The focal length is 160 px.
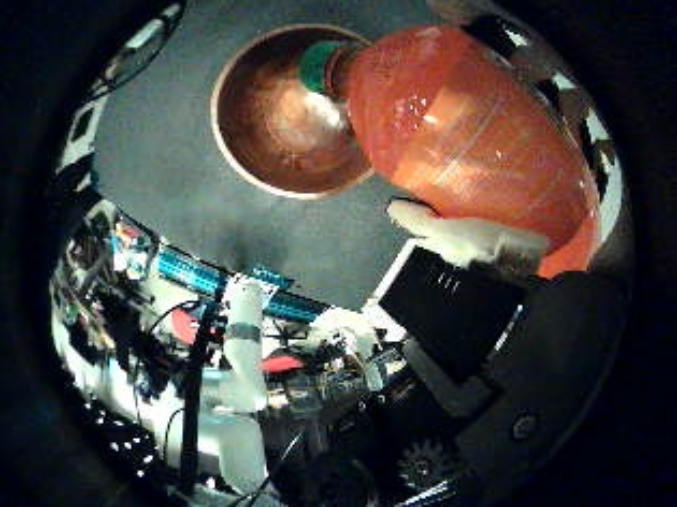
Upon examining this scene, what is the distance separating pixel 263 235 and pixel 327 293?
0.696 feet

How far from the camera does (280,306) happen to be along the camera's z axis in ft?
2.095

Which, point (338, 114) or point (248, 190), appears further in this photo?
point (248, 190)

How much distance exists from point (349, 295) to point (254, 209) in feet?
1.003

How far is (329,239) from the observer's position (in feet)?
1.028

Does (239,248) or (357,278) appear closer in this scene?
(239,248)

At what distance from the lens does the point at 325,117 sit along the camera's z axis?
0.573 feet

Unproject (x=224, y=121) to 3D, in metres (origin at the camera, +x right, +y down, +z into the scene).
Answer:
(-0.106, -0.122, 0.105)

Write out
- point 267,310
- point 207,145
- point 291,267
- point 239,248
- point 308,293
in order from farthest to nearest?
point 267,310, point 308,293, point 291,267, point 239,248, point 207,145

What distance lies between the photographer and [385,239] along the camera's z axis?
0.341 m

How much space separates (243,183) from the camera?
0.715ft

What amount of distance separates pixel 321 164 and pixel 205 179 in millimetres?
183

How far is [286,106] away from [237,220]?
190 mm

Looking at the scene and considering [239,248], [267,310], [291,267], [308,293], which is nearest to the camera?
[239,248]

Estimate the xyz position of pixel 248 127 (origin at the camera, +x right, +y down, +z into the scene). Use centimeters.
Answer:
(-9.9, -13.7, 13.8)

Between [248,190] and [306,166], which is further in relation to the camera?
[248,190]

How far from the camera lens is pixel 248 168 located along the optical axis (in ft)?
0.439

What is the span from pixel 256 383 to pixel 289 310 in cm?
37.3

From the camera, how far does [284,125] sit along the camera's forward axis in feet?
0.553

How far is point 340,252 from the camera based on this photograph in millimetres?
336

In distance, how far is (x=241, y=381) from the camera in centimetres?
28.7

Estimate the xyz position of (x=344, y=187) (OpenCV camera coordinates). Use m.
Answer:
(0.007, -0.068, 0.165)

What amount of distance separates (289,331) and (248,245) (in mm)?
3303
